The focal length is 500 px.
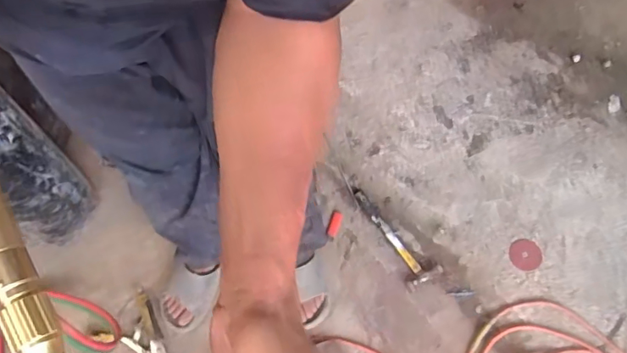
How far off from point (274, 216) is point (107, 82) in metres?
0.414

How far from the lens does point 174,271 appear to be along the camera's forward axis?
1.218 metres

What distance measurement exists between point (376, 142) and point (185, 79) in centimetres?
80.1

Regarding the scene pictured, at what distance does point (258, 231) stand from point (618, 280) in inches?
44.07

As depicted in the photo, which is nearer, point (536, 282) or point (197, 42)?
point (197, 42)

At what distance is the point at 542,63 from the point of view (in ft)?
4.459

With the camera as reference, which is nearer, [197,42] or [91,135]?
[197,42]

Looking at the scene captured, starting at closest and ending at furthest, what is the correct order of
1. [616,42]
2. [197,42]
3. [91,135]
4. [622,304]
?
[197,42] < [91,135] < [622,304] < [616,42]

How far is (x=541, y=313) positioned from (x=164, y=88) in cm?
95.0

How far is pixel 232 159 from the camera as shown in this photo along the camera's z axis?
0.355 metres

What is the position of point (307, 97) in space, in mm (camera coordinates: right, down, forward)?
(-4, -57, 362)

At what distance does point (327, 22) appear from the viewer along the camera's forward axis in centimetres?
37.0

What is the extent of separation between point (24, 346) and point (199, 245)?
2.926 feet

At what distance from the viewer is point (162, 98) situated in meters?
0.738

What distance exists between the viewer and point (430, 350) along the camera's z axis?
114.5 centimetres

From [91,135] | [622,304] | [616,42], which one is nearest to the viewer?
[91,135]

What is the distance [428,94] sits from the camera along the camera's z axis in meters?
1.368

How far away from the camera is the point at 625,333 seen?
111.5 centimetres

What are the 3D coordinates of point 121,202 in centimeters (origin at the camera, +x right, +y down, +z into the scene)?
(-51.7, 7.0, 134.9)

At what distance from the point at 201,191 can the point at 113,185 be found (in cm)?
50.1

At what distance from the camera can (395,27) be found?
152.8cm

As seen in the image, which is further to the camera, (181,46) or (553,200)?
(553,200)

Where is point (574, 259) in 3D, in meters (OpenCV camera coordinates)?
(0.612, 0.193, 1.172)
